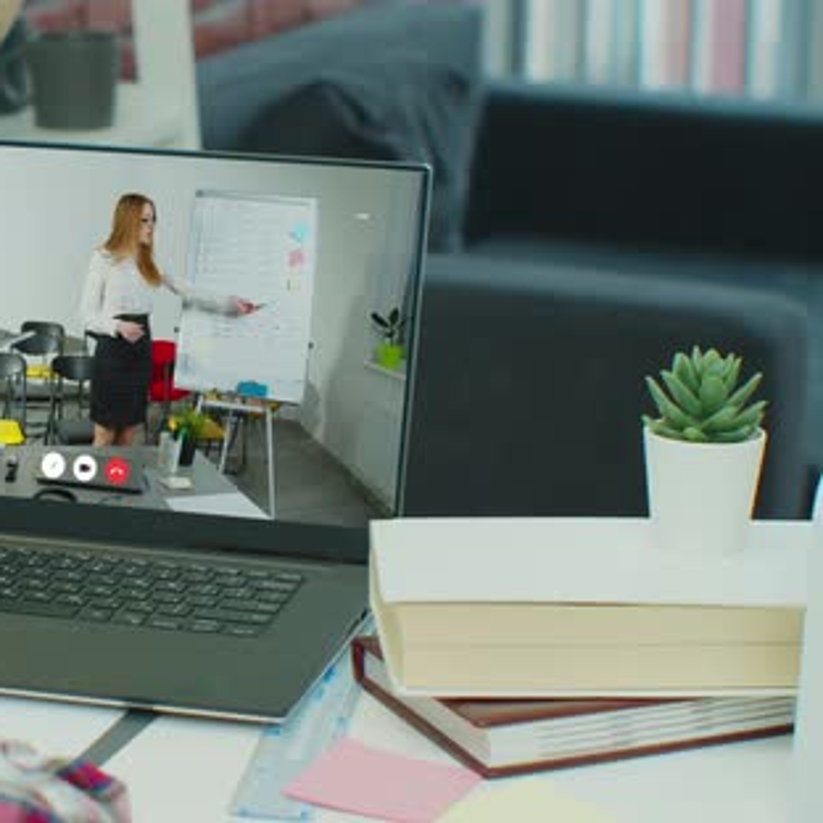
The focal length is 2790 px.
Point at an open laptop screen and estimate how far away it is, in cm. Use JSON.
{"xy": [112, 341], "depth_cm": 165.1}
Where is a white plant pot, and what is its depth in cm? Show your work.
Position in the image: (702, 494)
Edges: (700, 444), (702, 557)
Size in the image = sqrt((702 - 700)^2 + (557 - 444)^2) = 113 px
Actual size ≈ 6.0 cm
Distance = focal length * actual size / size in the image = 2790 * 6.0 / 113 = 148.1 cm
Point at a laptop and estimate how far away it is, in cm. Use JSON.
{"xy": [61, 507], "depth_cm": 165.8}
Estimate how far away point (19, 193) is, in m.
1.69
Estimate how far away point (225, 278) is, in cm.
163.8
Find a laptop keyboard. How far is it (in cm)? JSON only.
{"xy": [46, 581], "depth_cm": 158.5}
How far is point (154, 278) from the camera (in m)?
1.65
